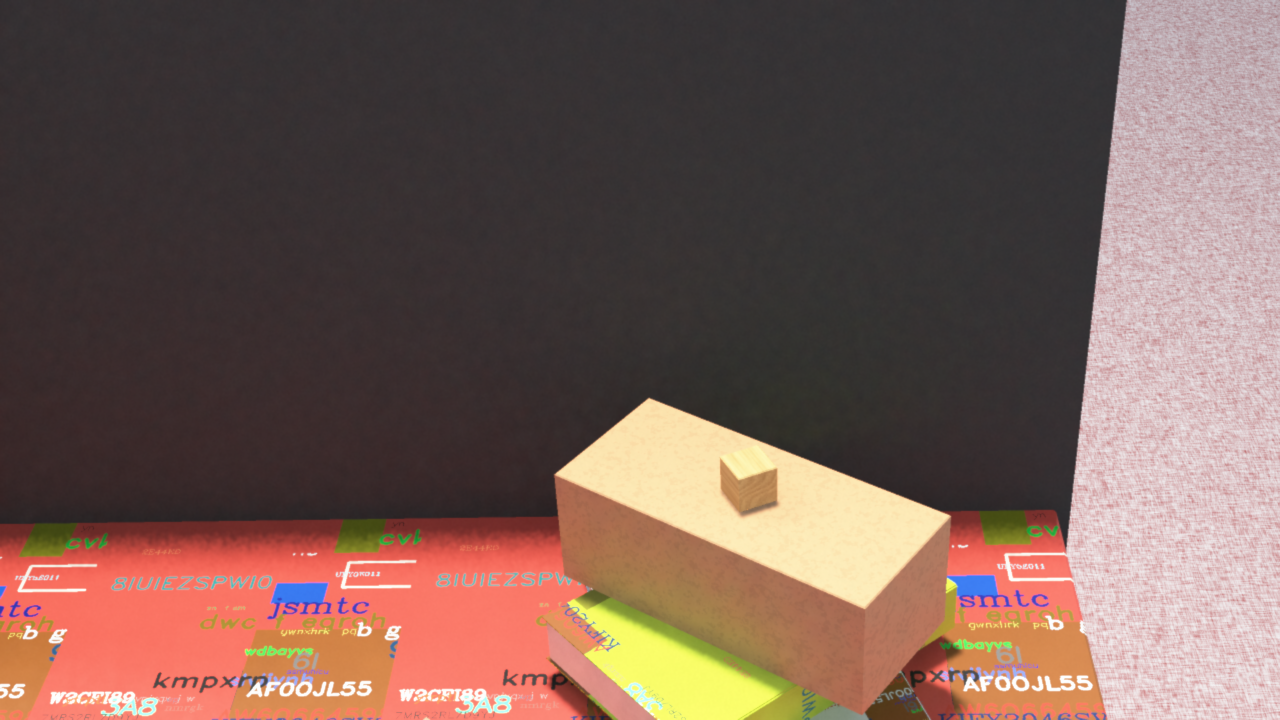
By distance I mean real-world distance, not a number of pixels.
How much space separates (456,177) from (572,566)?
25.7cm

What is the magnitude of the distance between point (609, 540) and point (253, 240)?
0.30 m

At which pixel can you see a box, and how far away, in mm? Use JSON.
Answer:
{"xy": [762, 570], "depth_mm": 1015}

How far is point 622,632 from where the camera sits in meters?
1.09

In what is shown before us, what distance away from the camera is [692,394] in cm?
120.5

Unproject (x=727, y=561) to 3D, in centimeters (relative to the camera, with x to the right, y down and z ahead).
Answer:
(5.1, 11.7, 103.1)

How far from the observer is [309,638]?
1174mm

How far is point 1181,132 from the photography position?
138.66 inches

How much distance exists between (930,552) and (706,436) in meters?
0.17

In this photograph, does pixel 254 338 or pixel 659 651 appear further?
pixel 254 338

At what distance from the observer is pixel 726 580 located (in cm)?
104.0

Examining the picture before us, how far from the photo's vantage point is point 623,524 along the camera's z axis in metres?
1.07

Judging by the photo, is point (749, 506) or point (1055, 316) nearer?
point (749, 506)

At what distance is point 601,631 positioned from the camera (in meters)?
1.09

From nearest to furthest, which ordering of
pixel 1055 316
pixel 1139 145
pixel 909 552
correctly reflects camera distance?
pixel 909 552
pixel 1055 316
pixel 1139 145

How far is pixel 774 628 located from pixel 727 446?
12.8 cm

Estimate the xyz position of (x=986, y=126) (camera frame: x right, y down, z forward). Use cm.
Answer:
(21.2, -14.3, 108.5)

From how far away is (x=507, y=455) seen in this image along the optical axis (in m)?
1.24
